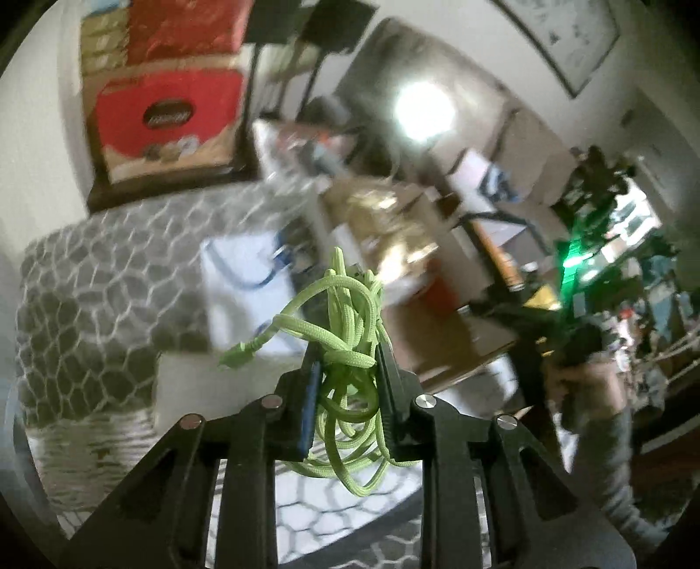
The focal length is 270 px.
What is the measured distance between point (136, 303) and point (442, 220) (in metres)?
0.39

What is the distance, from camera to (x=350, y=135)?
0.79m

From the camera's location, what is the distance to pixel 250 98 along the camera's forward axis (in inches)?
27.14

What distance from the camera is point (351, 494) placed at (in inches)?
7.32

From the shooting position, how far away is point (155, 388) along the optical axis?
0.18m

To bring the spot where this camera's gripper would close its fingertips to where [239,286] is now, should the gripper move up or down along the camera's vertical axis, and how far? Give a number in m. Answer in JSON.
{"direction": "up", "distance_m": 0.030}

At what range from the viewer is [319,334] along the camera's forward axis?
11.3cm

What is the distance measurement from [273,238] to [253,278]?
0.06 metres

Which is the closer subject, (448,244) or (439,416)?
(439,416)

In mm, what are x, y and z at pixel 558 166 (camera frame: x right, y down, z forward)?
(1521, -832, 1372)

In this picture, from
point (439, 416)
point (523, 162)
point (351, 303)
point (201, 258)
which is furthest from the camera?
point (523, 162)

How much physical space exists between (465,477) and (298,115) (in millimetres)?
1125

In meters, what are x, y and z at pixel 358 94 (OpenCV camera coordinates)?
(0.040, -0.730, 0.872)

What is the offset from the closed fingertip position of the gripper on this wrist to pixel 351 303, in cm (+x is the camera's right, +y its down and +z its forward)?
(0.2, -2.4, 0.5)

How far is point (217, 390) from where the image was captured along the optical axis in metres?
0.20

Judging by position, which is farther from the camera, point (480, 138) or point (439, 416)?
point (480, 138)

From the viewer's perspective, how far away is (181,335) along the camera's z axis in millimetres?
209

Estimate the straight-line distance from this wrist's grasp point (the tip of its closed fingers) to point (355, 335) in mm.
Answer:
11

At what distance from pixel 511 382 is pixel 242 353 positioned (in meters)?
0.37

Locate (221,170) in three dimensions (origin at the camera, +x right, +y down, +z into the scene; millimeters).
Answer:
(-317, -278, 584)

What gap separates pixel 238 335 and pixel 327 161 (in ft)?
1.82

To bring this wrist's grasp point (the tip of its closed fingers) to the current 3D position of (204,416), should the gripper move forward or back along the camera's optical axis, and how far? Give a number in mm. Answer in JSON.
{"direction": "forward", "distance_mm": 52}

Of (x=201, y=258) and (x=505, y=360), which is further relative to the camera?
(x=505, y=360)

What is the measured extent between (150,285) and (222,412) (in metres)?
0.14

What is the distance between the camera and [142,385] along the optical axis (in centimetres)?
17.1

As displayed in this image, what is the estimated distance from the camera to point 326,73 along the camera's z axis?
0.86 m

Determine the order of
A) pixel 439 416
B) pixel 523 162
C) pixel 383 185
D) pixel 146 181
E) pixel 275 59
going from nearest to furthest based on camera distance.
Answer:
1. pixel 439 416
2. pixel 383 185
3. pixel 146 181
4. pixel 275 59
5. pixel 523 162
